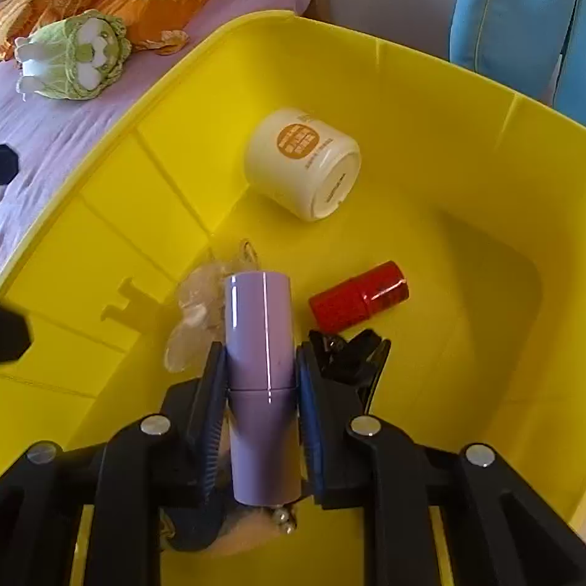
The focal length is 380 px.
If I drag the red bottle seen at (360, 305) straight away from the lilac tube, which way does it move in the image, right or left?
Right
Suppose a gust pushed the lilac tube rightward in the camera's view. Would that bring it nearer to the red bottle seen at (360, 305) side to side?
Yes
